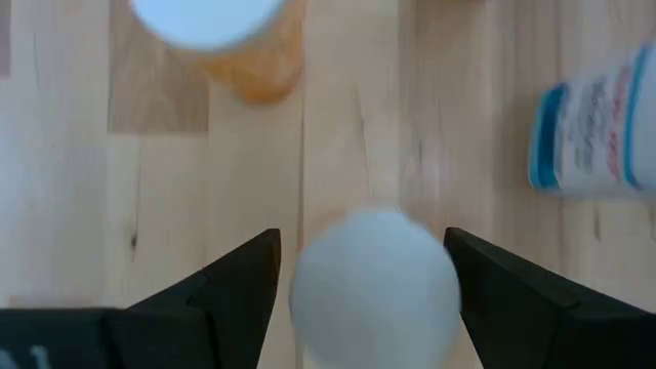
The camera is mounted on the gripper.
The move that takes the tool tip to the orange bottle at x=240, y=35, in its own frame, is 3.4 cm to the left, 6.2 cm up and 0.3 cm back.
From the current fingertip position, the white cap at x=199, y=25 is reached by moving 4.4 cm to the left, 6.5 cm up and 0.3 cm back.
